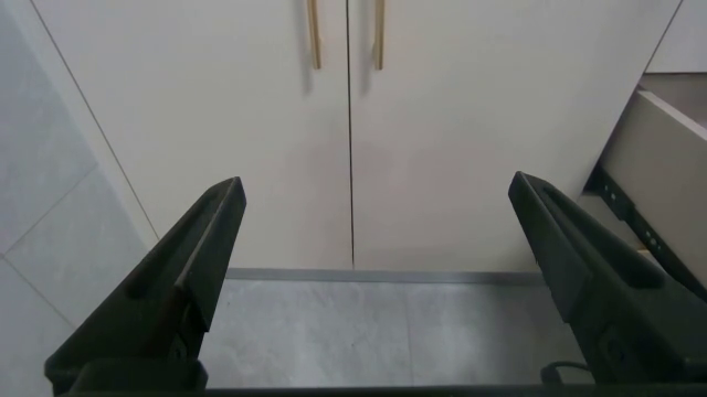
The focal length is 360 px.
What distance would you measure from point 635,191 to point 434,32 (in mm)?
373

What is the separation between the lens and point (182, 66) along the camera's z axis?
0.495 meters

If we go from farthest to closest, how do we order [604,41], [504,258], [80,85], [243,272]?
[243,272] → [504,258] → [80,85] → [604,41]

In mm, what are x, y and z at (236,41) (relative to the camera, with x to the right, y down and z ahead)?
(-148, -214, 468)

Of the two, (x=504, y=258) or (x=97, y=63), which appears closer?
(x=97, y=63)

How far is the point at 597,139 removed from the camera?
541 millimetres

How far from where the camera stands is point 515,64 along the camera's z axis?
473 millimetres

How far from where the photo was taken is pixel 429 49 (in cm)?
46.5

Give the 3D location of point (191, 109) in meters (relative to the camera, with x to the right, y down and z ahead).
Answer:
(-0.237, -0.141, 0.537)

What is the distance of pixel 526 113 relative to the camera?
20.38 inches

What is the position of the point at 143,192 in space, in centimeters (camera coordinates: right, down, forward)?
(-37.5, -2.0, 64.8)

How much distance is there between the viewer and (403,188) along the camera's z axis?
0.618 metres

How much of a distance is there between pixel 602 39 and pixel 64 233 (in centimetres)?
81.3

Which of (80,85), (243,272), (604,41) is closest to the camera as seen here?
(604,41)

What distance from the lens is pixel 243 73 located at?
49.7cm

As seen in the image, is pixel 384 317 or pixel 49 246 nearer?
pixel 49 246

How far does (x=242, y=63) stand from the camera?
0.487m

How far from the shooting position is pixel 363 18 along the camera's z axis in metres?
0.444

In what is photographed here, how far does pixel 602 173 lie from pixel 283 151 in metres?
0.529

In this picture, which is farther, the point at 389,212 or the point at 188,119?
the point at 389,212

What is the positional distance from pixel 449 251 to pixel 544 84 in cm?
35.7

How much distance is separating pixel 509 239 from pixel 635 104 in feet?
0.987

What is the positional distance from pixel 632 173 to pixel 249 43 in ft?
1.894
